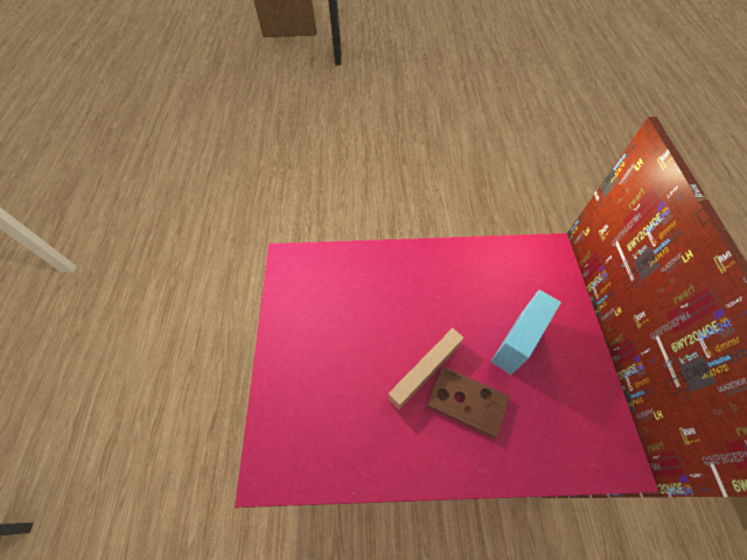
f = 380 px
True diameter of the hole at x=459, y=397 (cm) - 2.8 cm
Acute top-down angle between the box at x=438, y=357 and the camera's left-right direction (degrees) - 45 degrees
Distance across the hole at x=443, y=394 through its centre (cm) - 3.1 cm
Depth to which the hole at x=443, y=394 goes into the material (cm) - 1.8 cm
